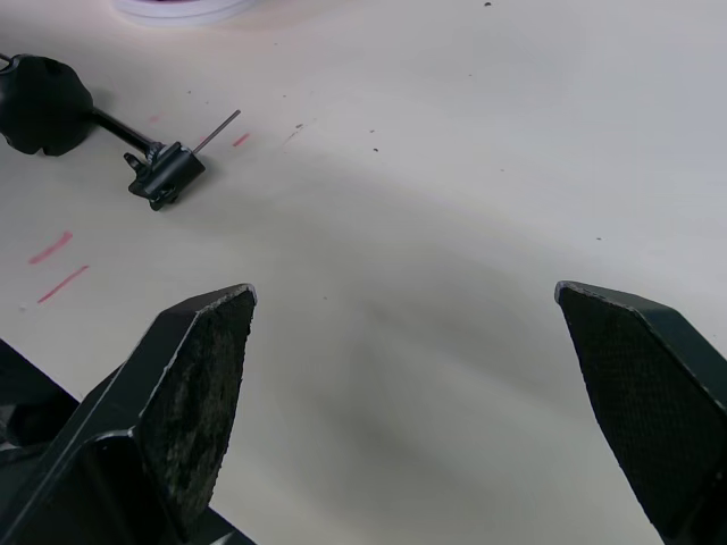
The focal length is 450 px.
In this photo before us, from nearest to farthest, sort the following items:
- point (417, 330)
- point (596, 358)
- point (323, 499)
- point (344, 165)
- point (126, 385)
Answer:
point (126, 385) < point (596, 358) < point (323, 499) < point (417, 330) < point (344, 165)

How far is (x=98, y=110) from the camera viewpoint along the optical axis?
9.03 inches

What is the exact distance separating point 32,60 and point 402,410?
214 mm

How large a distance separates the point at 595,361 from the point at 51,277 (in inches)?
7.69

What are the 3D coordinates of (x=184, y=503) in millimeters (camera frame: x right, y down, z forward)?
(-26, 34, 63)

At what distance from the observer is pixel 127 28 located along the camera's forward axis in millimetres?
282

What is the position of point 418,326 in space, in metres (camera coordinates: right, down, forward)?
(0.019, 0.021, 0.155)

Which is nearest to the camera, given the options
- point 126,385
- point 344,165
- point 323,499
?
point 126,385

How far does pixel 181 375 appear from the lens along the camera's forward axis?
64 millimetres

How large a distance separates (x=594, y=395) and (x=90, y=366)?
158mm

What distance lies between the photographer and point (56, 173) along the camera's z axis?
0.211m

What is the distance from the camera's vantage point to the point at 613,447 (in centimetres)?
8.0

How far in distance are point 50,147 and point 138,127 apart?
41mm

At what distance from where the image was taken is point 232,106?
0.236 m

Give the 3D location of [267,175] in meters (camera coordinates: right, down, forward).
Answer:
(-0.045, -0.042, 0.207)

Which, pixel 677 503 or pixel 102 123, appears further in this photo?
pixel 102 123

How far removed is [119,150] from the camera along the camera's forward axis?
8.64 inches

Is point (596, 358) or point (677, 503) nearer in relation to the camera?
point (677, 503)

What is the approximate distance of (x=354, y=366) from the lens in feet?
0.479

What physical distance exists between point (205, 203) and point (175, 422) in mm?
153

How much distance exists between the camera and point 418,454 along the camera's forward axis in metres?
0.123

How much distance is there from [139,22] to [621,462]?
1.121ft

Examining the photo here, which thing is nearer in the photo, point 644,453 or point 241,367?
point 644,453
